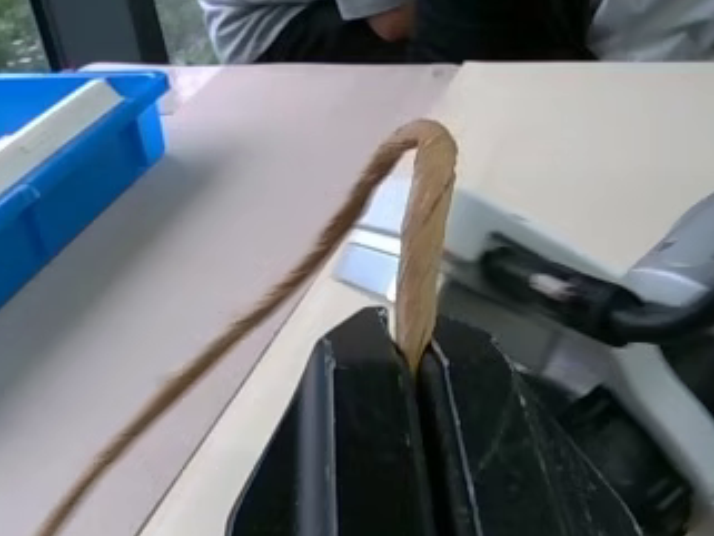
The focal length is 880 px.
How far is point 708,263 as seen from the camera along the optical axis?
8.58 inches

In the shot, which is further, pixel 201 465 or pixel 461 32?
pixel 461 32

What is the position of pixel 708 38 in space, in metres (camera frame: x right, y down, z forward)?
(0.339, -0.222, 0.878)

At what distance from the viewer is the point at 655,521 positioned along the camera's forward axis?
19.0cm

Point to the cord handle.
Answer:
[425, 236]

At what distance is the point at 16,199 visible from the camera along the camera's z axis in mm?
492

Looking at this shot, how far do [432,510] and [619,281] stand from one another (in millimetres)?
150

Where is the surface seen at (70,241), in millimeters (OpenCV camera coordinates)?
(-184, -17, 564)

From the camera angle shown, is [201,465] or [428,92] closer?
[201,465]

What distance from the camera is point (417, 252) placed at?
89 mm

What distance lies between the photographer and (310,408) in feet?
0.246

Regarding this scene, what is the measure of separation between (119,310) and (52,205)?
93mm

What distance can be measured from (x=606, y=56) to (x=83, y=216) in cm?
55.8

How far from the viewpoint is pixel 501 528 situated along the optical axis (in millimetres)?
63

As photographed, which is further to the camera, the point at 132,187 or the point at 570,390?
the point at 132,187

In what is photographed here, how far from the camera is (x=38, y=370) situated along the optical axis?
0.454m

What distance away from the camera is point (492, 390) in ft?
0.250

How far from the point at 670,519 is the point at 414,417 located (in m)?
0.140
